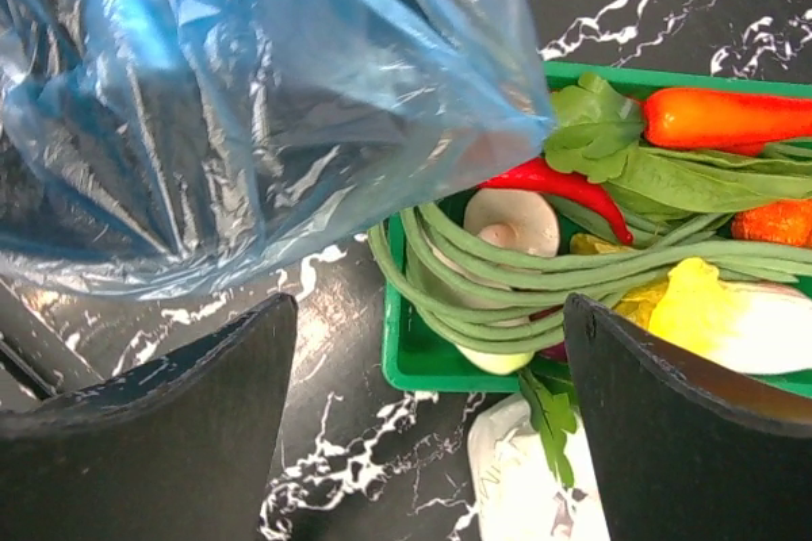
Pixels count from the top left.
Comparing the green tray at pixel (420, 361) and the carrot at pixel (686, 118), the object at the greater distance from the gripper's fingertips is the carrot.
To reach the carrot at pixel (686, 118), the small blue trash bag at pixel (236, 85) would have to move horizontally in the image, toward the right.
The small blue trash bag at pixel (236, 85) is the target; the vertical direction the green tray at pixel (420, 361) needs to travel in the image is up.
